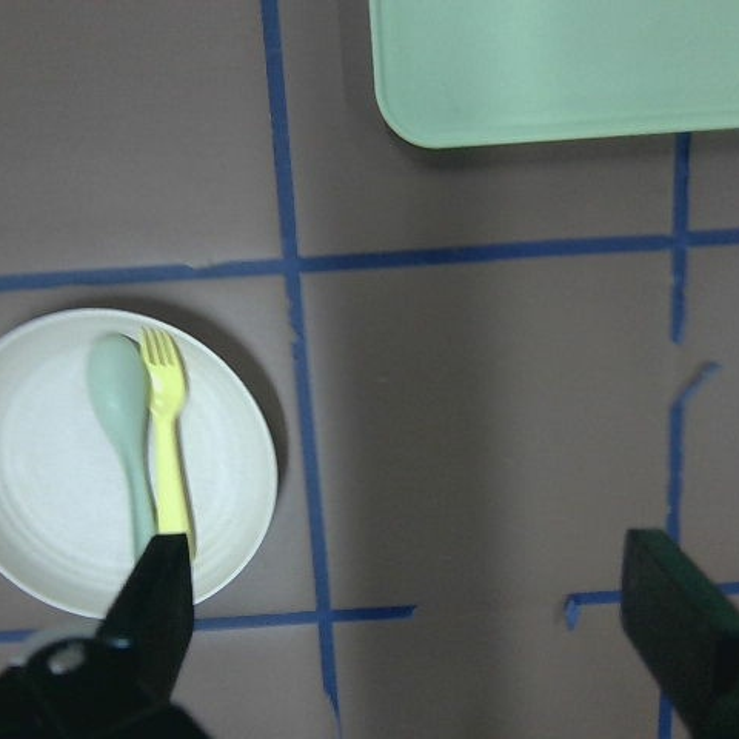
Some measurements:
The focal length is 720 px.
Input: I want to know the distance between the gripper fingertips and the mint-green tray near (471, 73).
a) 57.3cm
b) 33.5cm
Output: b
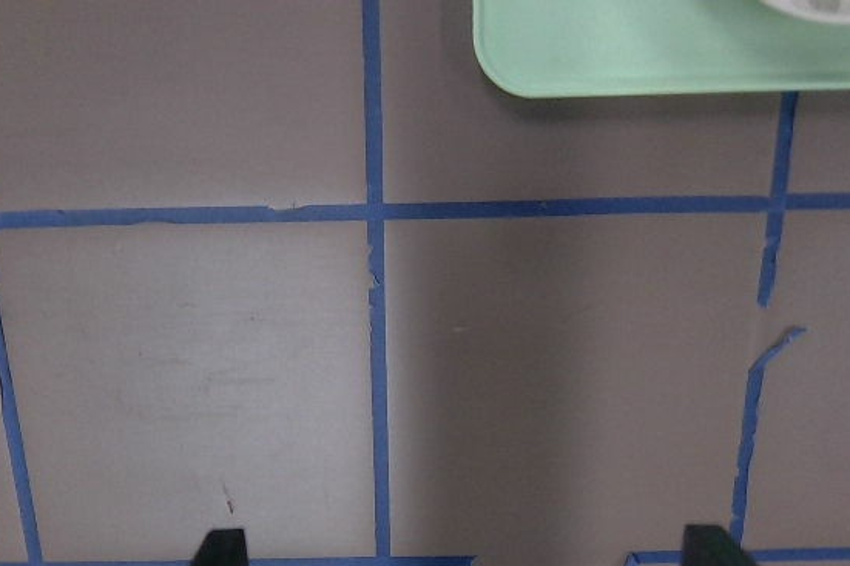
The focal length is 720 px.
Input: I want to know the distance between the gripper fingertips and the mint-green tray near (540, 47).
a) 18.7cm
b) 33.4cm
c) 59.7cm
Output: b
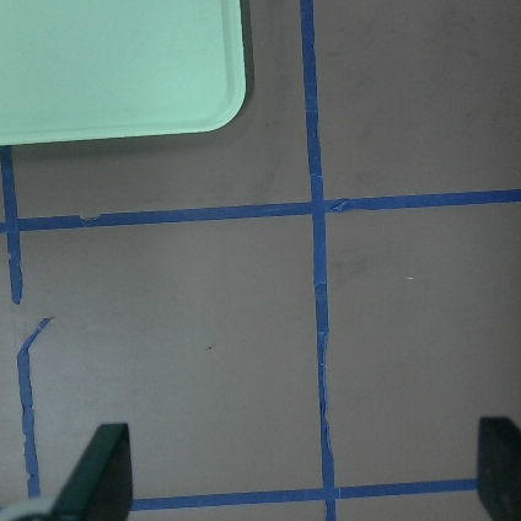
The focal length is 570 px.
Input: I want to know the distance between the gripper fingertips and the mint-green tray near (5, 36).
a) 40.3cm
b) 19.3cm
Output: a
